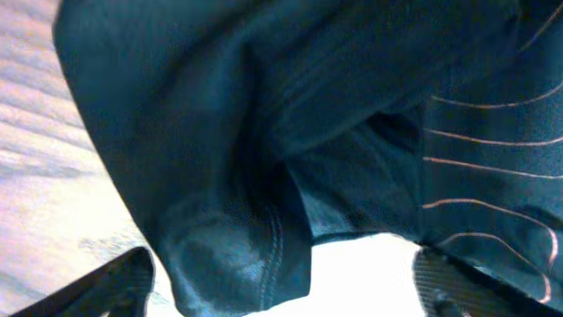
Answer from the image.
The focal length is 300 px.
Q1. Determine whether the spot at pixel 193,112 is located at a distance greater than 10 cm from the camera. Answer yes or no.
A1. no

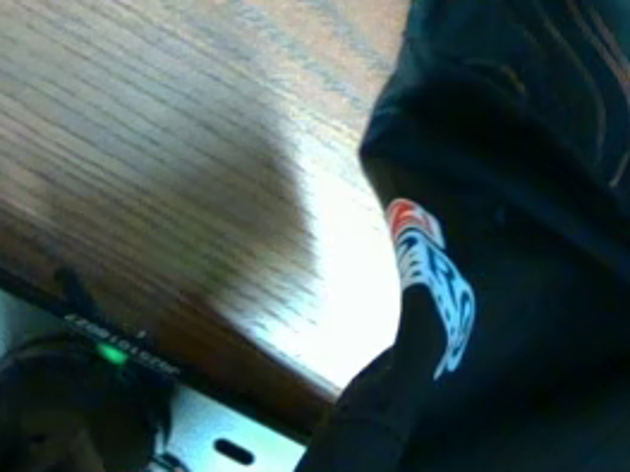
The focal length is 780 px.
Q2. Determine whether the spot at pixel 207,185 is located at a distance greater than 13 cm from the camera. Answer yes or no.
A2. yes

